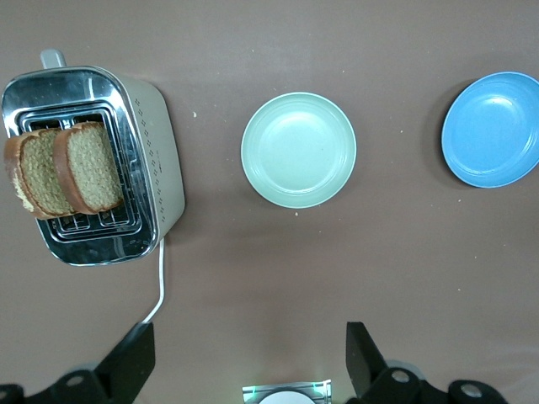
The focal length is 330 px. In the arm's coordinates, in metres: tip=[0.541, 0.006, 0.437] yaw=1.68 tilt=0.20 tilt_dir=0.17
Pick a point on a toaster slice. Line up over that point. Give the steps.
Toaster slice: at (88, 178)
Going straight down, the gripper lands at: (262, 171)
Gap right in the image ≈ -0.199 m
Gap up in the image ≈ 0.034 m (measured in the arm's xy plane; from this camera angle, the point appears below the landing spot)
Image right, in the arm's axes = (cos(yaw), sin(yaw)) = (cos(1.68), sin(1.68)) = (-0.109, 0.994)
Image up, in the arm's axes = (-sin(yaw), cos(yaw)) = (-0.994, -0.109)
Move = gap right × image right + gap up × image up = -0.199 × (-0.109, 0.994) + 0.034 × (-0.994, -0.109) = (-0.012, -0.202) m
Goal = tip + move = (0.541, 0.006) + (-0.012, -0.202) = (0.529, -0.196) m
Length of the move = √((-0.012)² + (-0.202)²) = 0.202 m
Lined up already (within 0.02 m)? 0.202 ≥ 0.02, so no
